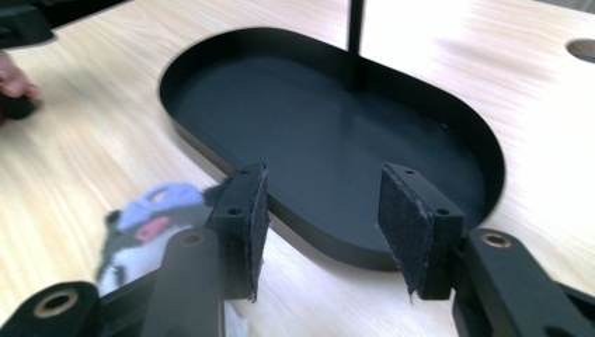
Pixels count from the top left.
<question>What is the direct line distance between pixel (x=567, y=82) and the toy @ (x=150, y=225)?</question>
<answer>37.0 centimetres</answer>
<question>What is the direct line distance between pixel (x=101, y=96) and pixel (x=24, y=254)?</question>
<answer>17.2 centimetres</answer>
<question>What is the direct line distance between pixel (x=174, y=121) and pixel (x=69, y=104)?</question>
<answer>15.5 centimetres</answer>
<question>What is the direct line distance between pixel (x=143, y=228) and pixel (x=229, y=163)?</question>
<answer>6.8 centimetres</answer>
